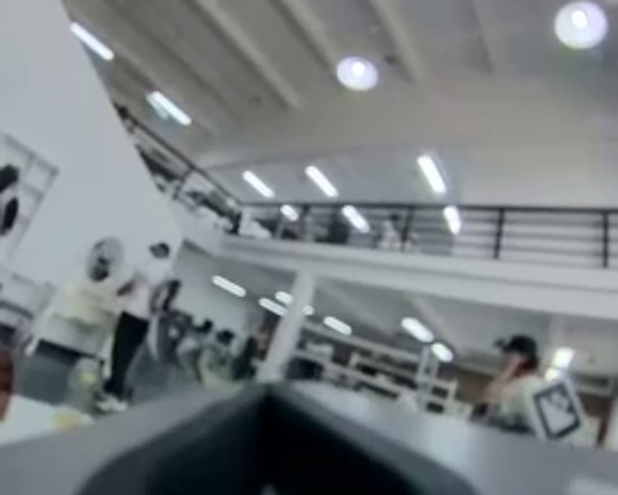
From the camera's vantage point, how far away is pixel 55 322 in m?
3.283

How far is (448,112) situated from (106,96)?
5.148 m

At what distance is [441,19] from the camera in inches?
182.21

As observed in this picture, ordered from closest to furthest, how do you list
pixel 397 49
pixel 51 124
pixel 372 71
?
pixel 51 124, pixel 372 71, pixel 397 49

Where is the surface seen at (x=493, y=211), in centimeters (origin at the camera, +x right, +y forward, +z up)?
(241.8, 427.6, 44.2)

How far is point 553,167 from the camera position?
13.501 feet

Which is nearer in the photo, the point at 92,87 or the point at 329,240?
the point at 92,87

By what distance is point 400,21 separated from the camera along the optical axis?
486.1 centimetres

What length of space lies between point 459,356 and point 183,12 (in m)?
9.812

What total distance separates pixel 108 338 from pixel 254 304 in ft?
16.557

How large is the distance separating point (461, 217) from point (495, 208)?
18.94 inches

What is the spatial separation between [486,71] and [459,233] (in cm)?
308.3

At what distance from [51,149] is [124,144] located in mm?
919

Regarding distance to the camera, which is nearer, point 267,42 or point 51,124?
point 51,124

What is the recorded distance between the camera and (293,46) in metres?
6.123

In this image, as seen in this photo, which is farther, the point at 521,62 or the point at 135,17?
the point at 135,17

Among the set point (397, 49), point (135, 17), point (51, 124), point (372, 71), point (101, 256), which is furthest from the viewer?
point (135, 17)

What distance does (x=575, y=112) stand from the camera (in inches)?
162.21

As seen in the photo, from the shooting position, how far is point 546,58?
442.7 cm

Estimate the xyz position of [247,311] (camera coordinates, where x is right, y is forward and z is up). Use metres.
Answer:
(-1.599, 8.917, -1.705)

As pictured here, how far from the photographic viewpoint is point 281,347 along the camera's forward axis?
16.160 ft

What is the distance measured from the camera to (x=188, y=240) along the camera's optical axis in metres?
6.369

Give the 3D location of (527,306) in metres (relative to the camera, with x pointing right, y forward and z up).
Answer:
(2.363, 3.465, -0.663)
